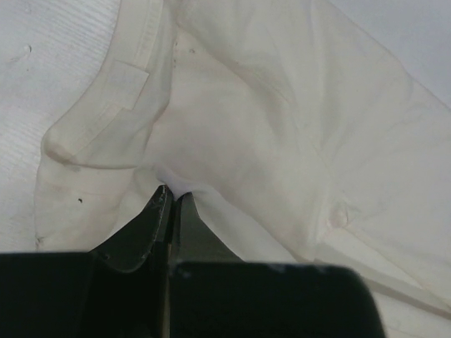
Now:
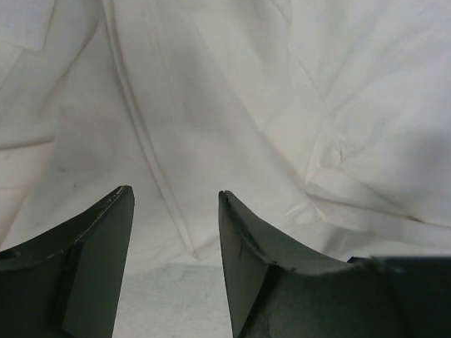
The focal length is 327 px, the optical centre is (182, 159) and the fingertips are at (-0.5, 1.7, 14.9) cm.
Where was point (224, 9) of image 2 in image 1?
[247, 97]
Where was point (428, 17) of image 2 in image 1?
[415, 114]
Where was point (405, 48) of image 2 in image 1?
[397, 136]
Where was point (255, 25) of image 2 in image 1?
[270, 108]
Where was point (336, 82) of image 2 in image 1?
[338, 154]
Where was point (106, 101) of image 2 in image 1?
[164, 148]
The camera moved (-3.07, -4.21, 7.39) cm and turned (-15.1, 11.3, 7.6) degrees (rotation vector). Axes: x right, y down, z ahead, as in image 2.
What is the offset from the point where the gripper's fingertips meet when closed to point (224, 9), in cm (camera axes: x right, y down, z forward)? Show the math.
In image 1: (247, 97)
Lens distortion: small
Without the rotation = (247, 97) rotated by (15.1, -11.3, -7.6) degrees = (169, -2)
Shift in x = 169 - 224 = -55 px
Pixels from centre = 169 - 182 = -13 px
Depth = (focal length * move right - pixels from centre * move ahead) / shift = (327 * (-3.07) - (-13) * 7.39) / (-55) = (-1003.89 - (-96.07)) / (-55) = -907.82 / (-55) = 16.5 cm
Right of the camera = (x - centre x) * depth / focal length = (224 - 182) * 16.5 / 327 = 2.1 cm
Down from the camera = (y - centre y) * depth / focal length = (9 - 159) * 16.5 / 327 = -7.6 cm
Offset = (right, down, depth) - fingertips = (2.1, -7.6, 16.5) - (-0.5, 1.7, 14.9) = (2.6, -9.3, 1.6) cm
Between the fingers? no
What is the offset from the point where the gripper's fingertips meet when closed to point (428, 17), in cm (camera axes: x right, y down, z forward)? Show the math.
In image 1: (415, 114)
Lens distortion: small
Without the rotation = (415, 114) rotated by (15.1, -11.3, -7.6) degrees = (330, 5)
Shift in x = 330 - 428 = -98 px
Pixels from centre = 330 - 182 = 148 px
Depth = (focal length * move right - pixels from centre * move ahead) / shift = (327 * (-3.07) - 148 * 7.39) / (-98) = (-1003.89 - 1093.72) / (-98) = -2097.61 / (-98) = 21.4 cm
Right of the camera ~ 16.5 cm
Down from the camera ~ -9.4 cm
Offset = (right, down, depth) - fingertips = (16.5, -9.4, 21.4) - (-0.5, 1.7, 14.9) = (17.0, -11.1, 6.5) cm
Between the fingers? no
